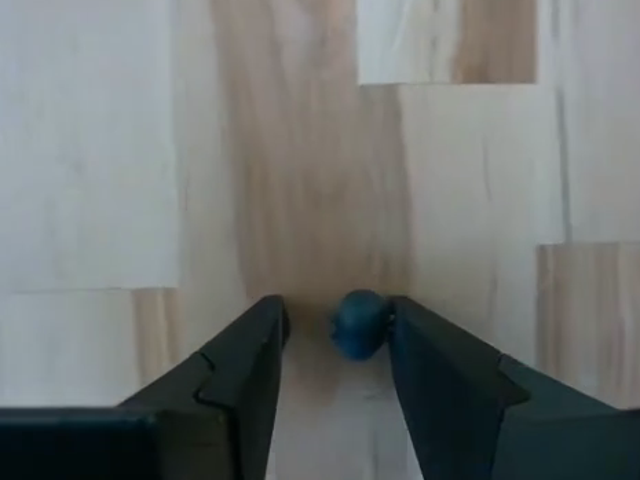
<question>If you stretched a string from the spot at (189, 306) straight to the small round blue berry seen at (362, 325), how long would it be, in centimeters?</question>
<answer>It comes to 4.2 centimeters.</answer>
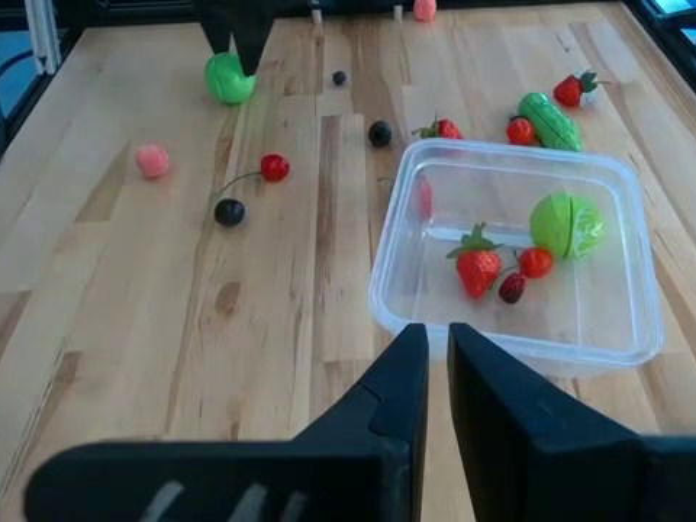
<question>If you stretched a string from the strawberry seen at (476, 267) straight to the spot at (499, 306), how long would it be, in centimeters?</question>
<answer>It comes to 3.5 centimeters.</answer>
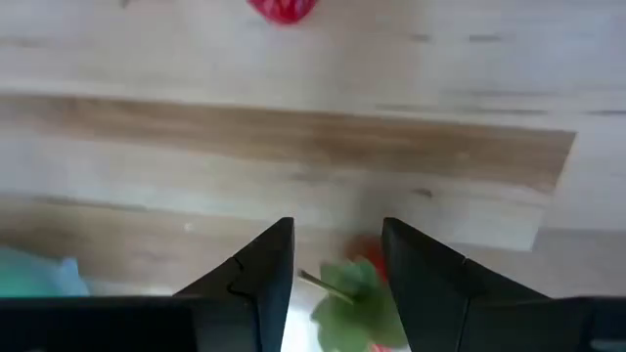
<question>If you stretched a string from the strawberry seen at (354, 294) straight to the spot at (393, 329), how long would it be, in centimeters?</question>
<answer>It comes to 1.8 centimeters.</answer>
